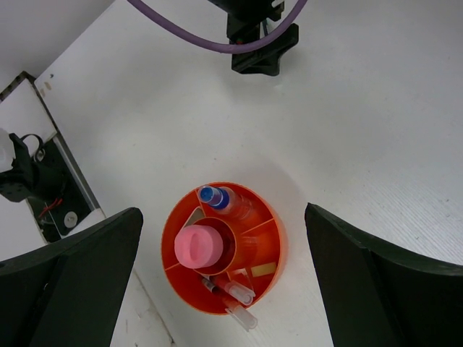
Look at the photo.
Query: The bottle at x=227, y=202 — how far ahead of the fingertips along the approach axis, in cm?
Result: 9.3 cm
